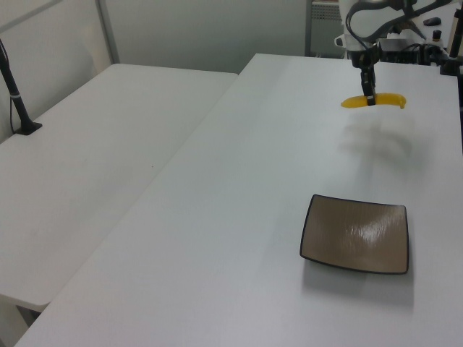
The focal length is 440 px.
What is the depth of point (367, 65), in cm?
124.1
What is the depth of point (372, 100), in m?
1.307
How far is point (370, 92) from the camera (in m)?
1.278
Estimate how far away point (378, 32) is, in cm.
106.3
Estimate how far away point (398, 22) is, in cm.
102.3
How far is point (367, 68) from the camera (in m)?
1.245
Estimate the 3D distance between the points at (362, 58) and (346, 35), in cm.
7.8
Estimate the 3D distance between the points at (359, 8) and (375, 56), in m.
0.210
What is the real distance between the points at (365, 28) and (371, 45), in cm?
15.3
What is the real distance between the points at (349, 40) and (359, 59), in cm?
6.2
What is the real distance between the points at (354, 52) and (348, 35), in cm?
6.2
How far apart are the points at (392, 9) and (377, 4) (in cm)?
3.9
